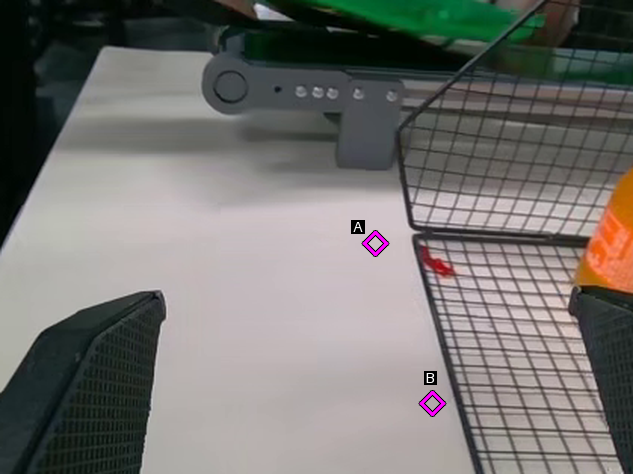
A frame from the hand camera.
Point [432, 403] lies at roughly 26.8 cm from the camera.
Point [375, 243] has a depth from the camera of 37.3 cm.
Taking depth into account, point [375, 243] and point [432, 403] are 12.9 cm apart.
